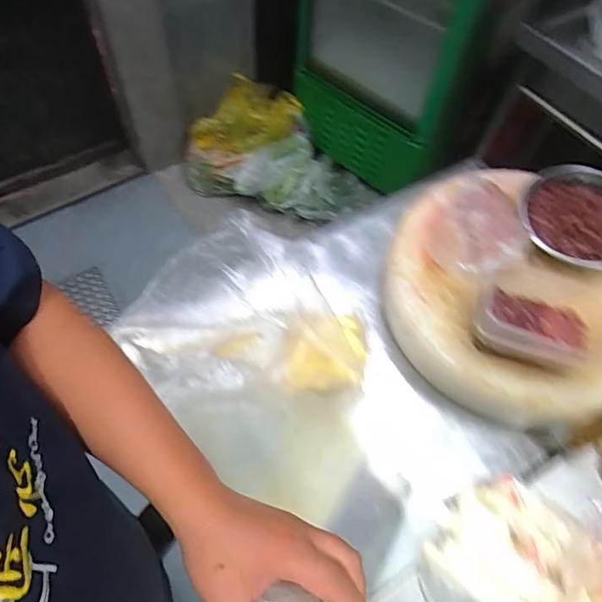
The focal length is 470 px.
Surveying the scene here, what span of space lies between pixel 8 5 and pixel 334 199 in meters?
1.183

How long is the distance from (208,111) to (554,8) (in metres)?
1.095

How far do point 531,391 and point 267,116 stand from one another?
1298 mm

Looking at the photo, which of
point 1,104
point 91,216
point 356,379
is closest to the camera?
point 356,379

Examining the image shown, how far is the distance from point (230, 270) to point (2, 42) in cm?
123.9

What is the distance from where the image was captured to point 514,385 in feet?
2.132

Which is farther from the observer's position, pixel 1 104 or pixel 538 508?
pixel 1 104

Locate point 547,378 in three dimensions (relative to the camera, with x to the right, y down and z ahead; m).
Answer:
(0.321, 0.101, 0.647)

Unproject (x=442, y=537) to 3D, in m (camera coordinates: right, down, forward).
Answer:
(0.166, 0.280, 0.580)

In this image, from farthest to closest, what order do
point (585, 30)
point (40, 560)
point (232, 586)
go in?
point (585, 30)
point (232, 586)
point (40, 560)

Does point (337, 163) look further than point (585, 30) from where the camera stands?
Yes

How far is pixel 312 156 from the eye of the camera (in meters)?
1.804

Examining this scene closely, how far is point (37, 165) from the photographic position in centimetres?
162.1

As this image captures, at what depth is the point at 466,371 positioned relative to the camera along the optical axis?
2.184 feet

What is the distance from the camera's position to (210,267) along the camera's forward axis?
62.4cm

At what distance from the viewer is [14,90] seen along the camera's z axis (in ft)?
4.692

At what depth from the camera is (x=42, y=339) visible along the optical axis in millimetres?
360

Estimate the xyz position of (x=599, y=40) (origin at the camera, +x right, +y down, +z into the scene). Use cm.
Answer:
(72.0, -63.2, 118.7)

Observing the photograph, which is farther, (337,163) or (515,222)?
(337,163)

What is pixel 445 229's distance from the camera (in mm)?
694

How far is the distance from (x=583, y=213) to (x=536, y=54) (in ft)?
1.759

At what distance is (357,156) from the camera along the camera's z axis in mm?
1774

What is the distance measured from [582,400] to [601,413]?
0.025m
